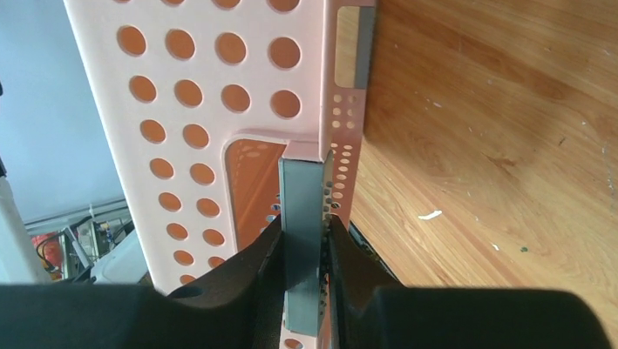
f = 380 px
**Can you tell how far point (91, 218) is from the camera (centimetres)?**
88.0

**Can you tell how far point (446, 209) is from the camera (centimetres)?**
33.3

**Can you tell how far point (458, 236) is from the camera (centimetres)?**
32.8

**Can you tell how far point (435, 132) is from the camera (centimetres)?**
32.2

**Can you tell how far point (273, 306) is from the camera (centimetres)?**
10.0

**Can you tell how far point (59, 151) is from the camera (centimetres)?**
78.1

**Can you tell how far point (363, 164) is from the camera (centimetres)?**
43.7

